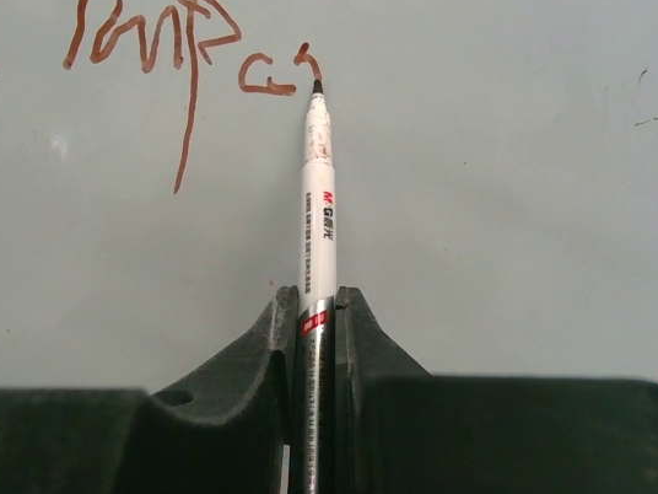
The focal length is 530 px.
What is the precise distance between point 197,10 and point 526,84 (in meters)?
0.105

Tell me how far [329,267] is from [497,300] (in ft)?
0.291

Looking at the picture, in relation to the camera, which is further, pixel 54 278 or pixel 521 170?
pixel 54 278

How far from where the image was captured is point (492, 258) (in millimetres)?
191

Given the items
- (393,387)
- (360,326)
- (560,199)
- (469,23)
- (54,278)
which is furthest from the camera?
(54,278)

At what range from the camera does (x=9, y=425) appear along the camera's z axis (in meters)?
0.034

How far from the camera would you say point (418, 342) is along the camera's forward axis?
0.211m

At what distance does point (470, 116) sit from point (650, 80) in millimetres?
55

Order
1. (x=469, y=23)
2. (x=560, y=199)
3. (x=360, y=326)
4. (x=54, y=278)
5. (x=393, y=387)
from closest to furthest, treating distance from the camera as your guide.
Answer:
1. (x=393, y=387)
2. (x=360, y=326)
3. (x=469, y=23)
4. (x=560, y=199)
5. (x=54, y=278)

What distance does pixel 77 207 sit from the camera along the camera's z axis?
20.3 centimetres

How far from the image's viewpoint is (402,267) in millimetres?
197

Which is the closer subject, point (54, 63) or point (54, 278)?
point (54, 63)

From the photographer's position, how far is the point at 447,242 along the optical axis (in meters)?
0.191

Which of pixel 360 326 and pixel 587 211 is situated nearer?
pixel 360 326

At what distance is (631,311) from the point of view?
19.5cm

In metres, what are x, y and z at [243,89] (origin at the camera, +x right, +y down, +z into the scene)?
(-0.028, -0.052, 0.175)

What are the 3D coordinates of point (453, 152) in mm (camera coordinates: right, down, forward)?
(42, -31, 176)

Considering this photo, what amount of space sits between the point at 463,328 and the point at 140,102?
0.144m

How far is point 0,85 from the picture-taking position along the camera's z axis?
0.185 metres

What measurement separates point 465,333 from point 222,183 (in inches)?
4.28

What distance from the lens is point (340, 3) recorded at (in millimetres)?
159

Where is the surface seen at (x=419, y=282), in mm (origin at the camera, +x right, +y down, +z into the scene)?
(34, 13, 199)
